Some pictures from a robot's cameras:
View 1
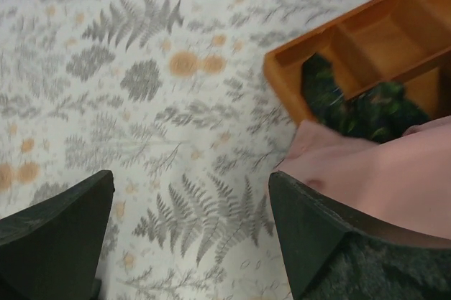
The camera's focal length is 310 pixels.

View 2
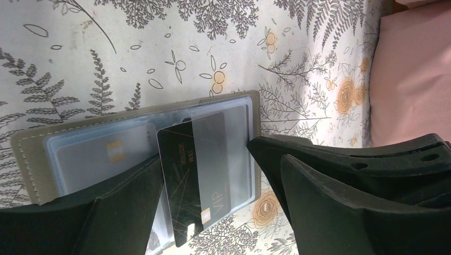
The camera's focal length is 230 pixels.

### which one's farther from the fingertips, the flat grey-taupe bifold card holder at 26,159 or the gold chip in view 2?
The flat grey-taupe bifold card holder.

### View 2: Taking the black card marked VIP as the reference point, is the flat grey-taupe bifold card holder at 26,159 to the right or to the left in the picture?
Left.

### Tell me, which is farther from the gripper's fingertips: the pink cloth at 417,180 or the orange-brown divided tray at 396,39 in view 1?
The orange-brown divided tray.

